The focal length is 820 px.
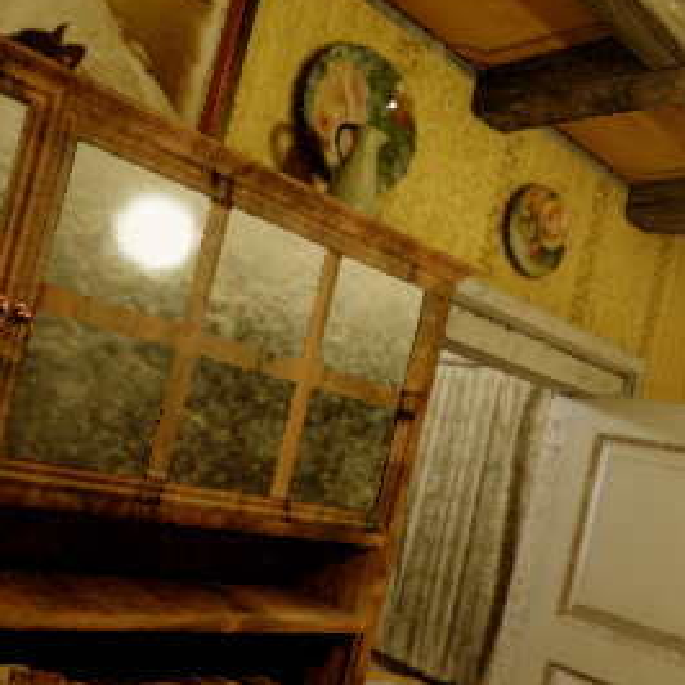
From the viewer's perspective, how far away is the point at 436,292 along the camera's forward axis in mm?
1898

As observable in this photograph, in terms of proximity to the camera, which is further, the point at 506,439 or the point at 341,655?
the point at 506,439

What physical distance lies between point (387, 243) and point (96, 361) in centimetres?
65

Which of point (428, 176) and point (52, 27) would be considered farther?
point (428, 176)

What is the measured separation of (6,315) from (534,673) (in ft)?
7.46

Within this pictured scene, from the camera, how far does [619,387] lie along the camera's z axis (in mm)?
3034

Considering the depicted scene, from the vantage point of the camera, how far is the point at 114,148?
1481 mm

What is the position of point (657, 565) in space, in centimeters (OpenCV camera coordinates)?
(105, 74, 255)

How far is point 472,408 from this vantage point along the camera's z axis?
450cm

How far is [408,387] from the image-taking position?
186cm

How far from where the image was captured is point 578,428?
117 inches

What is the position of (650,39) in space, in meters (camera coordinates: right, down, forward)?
(0.73, -0.70, 1.93)

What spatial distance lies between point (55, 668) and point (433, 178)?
1620mm

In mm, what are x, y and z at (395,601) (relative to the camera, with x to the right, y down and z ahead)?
(307, 1459, 4493)

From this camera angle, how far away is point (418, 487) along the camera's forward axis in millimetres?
4592

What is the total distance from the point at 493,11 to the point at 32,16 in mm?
1094

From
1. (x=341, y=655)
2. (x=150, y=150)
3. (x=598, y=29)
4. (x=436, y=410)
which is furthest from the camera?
(x=436, y=410)

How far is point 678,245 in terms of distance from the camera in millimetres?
3278

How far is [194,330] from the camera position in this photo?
5.16 feet

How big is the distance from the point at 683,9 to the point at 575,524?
1.73 metres

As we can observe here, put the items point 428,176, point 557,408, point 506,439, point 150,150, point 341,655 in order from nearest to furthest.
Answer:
point 150,150 < point 341,655 < point 428,176 < point 557,408 < point 506,439

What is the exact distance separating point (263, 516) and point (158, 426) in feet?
0.93

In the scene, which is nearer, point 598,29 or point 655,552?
point 598,29
